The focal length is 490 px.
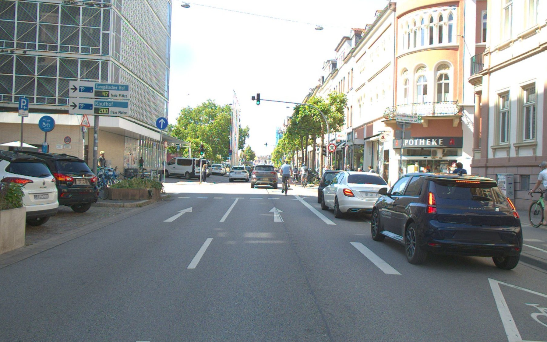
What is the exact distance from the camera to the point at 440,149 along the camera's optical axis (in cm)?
3504

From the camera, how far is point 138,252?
28.5ft

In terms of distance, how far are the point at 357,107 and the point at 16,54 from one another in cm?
3299

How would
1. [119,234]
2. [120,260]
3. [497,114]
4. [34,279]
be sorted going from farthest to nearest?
1. [497,114]
2. [119,234]
3. [120,260]
4. [34,279]

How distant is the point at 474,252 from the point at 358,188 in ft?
22.5

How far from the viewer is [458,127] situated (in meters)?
34.1

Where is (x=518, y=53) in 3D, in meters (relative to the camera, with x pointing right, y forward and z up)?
(9.94, 19.90, 4.55)

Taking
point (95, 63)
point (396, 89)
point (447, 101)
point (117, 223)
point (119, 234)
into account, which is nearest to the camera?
point (119, 234)

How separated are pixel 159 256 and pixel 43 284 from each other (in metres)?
2.21

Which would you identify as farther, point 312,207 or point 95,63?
point 95,63

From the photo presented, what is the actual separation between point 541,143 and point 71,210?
16.6 metres

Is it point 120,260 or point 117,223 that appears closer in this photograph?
point 120,260

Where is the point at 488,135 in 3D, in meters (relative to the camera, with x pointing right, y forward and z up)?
(9.76, 22.30, 1.56)

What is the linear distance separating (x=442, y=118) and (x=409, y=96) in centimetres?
325

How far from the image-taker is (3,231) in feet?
26.9

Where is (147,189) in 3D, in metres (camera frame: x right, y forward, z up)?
(-4.99, 19.40, -0.70)

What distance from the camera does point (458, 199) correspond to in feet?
26.0

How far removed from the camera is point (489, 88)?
2226 cm

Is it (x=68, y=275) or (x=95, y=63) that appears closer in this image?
(x=68, y=275)

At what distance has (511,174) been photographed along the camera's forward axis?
64.6 ft

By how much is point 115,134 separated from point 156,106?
13.8 meters

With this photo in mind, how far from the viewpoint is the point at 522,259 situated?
8.14 m

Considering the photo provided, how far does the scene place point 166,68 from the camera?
65.7 metres
